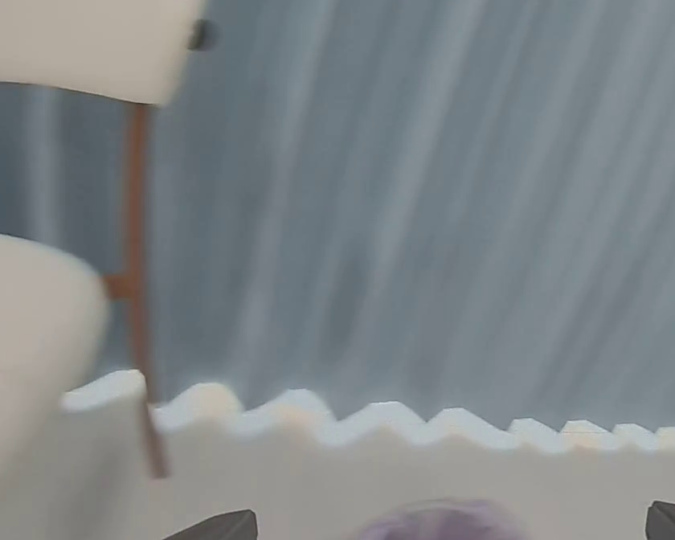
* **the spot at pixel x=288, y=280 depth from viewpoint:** 30.7 inches
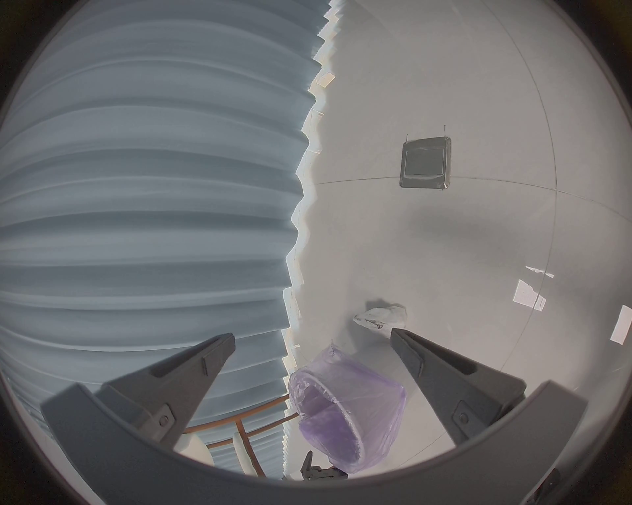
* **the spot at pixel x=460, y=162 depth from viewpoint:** 9.7 inches
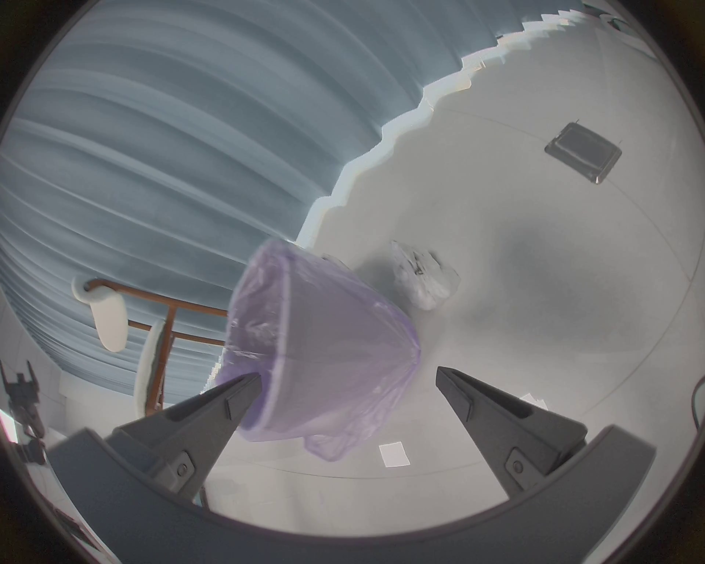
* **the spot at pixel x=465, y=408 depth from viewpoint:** 2.6 inches
